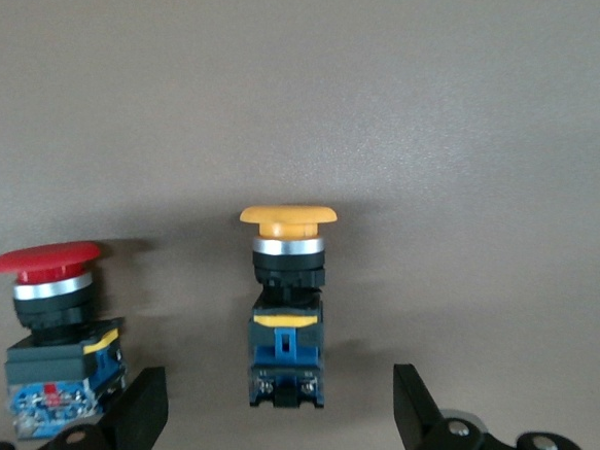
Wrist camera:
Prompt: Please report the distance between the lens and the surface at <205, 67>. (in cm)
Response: I'd say 17.7 cm.

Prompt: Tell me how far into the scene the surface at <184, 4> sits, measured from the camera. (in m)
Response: Roughly 0.175 m from the viewpoint.

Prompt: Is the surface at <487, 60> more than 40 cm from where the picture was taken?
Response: nope

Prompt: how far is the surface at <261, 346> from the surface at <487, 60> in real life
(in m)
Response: The distance is about 0.157 m.

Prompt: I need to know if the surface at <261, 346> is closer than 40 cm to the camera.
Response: yep

